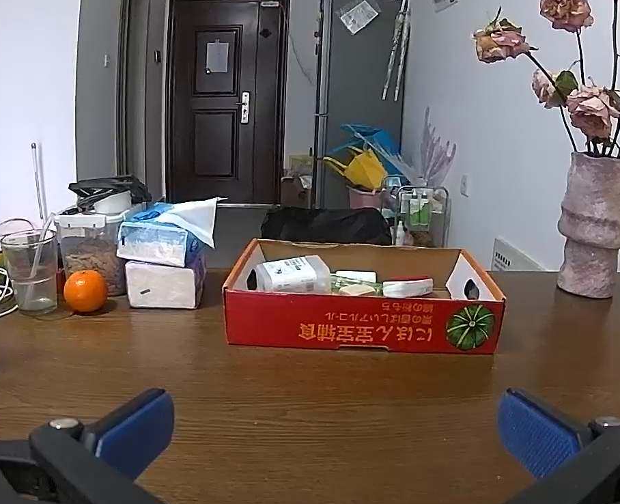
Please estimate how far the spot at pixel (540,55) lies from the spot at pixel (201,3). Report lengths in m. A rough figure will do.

That's roughly 4.0 metres.

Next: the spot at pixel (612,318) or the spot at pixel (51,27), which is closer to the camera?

The spot at pixel (612,318) is closest.

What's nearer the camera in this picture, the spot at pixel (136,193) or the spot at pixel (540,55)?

The spot at pixel (136,193) sits closer.

